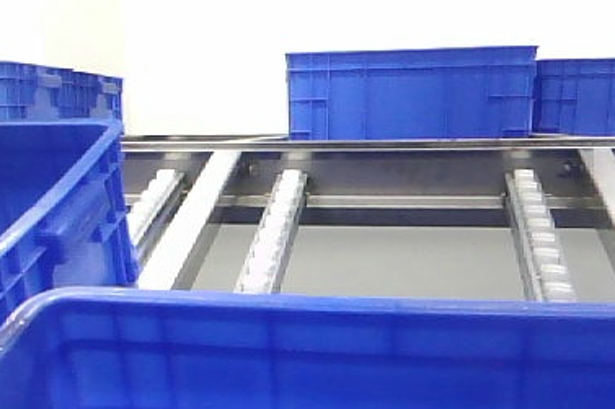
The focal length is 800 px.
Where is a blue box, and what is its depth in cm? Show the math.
Position in the image: (434, 93)
Edges: (288, 98), (531, 91)
Size in the image = sqrt((531 - 288)**2 + (98 - 91)**2) = 243 px
True size ~ 43.2 cm
Distance from the camera = focal length * true size / size in the image = 800 * 43.2 / 243 = 142.2 cm
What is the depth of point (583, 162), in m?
1.043
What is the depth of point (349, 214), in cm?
111.0
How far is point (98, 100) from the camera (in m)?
1.959
